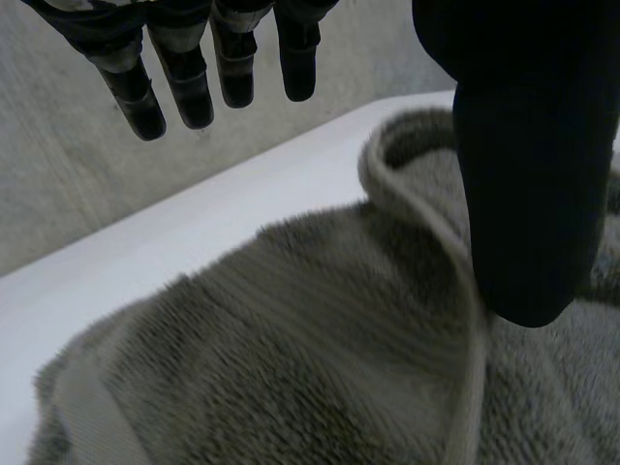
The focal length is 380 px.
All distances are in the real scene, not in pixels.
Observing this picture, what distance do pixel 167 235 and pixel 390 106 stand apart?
0.54 m

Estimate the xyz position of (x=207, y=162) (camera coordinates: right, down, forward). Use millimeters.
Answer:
(-178, -127, 657)

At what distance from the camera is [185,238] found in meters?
0.44

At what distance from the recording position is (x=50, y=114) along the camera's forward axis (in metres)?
0.51

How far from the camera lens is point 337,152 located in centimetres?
56.8

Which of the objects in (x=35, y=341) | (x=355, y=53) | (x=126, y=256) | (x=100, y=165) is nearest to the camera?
(x=35, y=341)

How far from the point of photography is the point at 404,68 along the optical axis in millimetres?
932

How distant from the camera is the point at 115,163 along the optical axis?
565 millimetres

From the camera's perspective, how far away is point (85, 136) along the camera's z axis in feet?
1.75

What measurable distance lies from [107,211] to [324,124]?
454 mm

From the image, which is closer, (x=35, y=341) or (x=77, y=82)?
(x=35, y=341)

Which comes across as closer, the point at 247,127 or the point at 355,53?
the point at 247,127

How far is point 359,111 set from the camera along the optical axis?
0.81 metres

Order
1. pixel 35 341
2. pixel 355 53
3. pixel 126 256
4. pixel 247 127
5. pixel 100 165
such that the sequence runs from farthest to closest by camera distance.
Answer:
pixel 355 53 → pixel 247 127 → pixel 100 165 → pixel 126 256 → pixel 35 341

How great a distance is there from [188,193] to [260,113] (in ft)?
0.69

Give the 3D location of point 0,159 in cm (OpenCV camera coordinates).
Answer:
(-39.5, -9.7, 48.0)

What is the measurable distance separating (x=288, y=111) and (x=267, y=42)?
0.13 meters

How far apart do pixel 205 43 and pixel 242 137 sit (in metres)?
0.16

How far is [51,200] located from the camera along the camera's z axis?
1.712ft

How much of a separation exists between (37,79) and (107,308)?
0.35 meters

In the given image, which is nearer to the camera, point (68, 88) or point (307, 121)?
point (68, 88)

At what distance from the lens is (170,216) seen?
0.53 m

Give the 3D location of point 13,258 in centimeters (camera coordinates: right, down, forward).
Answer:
(-39.9, 3.0, 50.5)
